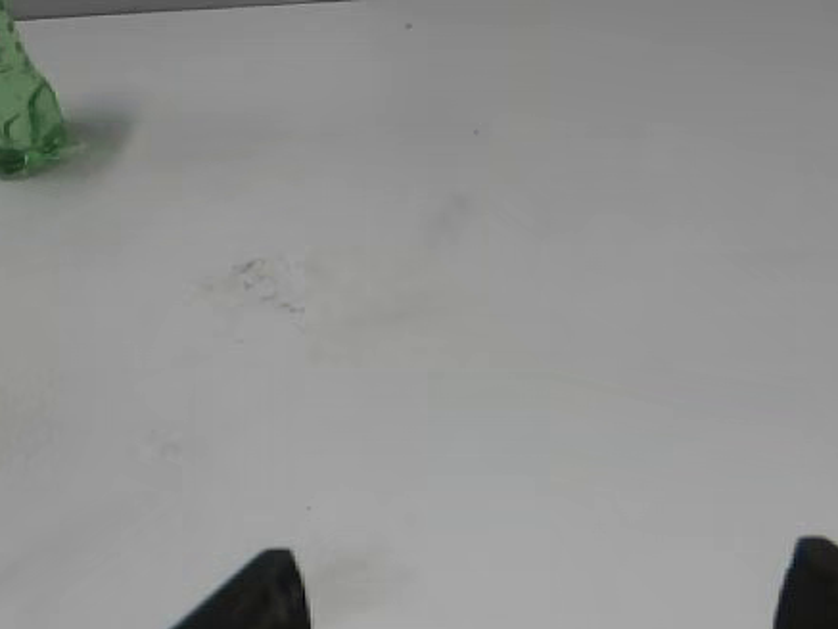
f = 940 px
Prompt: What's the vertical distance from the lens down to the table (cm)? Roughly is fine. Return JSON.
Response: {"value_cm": 33}

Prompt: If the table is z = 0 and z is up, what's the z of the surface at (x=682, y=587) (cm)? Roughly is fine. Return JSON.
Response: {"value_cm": 0}

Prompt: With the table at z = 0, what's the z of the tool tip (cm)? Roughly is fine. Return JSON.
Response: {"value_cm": 22}

